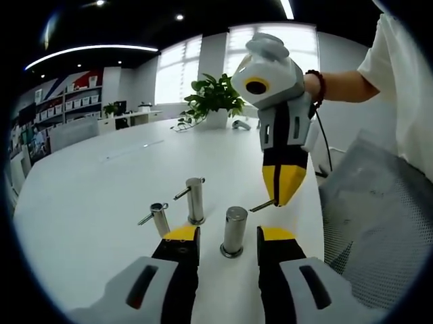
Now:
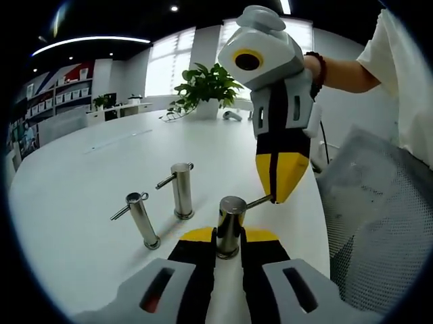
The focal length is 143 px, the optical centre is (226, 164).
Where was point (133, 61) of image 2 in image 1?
[142, 69]
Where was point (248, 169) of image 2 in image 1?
[254, 180]
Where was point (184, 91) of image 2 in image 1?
[194, 102]
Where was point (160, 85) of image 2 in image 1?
[169, 93]
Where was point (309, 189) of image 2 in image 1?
[310, 194]
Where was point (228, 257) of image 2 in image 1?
[232, 256]
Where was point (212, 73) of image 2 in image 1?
[221, 84]
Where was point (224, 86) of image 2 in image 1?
[233, 96]
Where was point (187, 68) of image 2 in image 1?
[196, 77]
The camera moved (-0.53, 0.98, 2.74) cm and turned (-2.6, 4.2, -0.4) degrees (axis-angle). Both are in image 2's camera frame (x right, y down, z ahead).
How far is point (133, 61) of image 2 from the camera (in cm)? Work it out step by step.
Same point in image 1: (142, 69)
Lens distortion: too large to triangulate
Depth ≈ 303.2 cm
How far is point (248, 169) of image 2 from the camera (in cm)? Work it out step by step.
Same point in image 1: (254, 180)
Lens distortion: small
Corrected for the turn = (254, 180) rotated by (2.6, -4.2, 0.4) degrees = (243, 173)
Disparity in x = 243 - 248 = -5 px, too small to triangulate
Depth ≈ 28.9 cm
